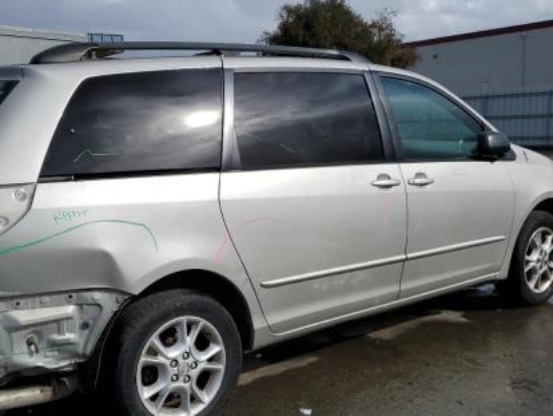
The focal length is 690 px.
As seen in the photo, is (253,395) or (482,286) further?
(482,286)

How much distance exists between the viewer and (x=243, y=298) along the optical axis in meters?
3.70

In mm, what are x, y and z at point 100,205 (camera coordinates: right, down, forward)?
(-804, -13, 3146)

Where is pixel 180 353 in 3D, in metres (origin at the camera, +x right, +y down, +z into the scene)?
(-0.48, 0.73, 3.41)

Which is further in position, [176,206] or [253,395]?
[253,395]

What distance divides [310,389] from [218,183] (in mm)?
1428

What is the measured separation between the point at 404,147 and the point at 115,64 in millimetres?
2020

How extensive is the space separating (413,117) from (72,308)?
2754mm

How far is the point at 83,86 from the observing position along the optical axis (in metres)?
3.30

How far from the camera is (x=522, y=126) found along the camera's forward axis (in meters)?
31.3

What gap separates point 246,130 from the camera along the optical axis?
379 cm

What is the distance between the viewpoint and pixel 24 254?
2957 mm

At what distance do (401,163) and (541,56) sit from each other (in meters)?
35.6

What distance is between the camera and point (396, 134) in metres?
4.58

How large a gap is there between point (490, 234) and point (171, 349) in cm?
279

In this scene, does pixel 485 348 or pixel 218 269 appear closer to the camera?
pixel 218 269

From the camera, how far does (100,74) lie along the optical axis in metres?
3.37

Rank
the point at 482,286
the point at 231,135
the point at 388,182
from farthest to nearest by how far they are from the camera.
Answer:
1. the point at 482,286
2. the point at 388,182
3. the point at 231,135

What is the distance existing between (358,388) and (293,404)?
0.46 meters

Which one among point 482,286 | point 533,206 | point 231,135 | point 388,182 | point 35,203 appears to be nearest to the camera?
point 35,203

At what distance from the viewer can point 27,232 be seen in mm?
2969

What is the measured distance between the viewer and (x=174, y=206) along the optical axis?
3372 millimetres

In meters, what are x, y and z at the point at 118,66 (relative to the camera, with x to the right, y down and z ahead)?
(-0.79, -0.70, 3.46)
